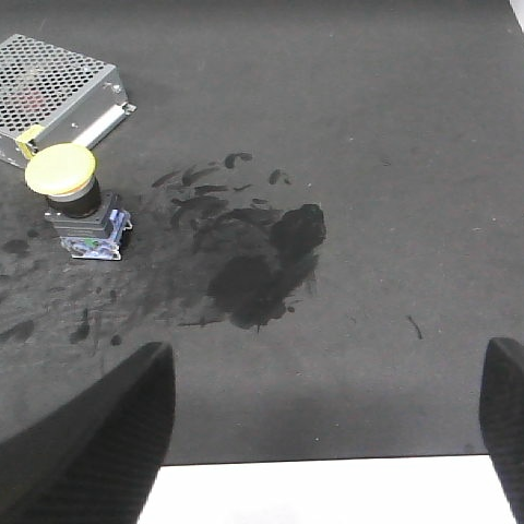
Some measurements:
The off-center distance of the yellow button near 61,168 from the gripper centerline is 6.0 inches to the left.
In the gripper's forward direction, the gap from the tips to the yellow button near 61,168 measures 8.2 inches.
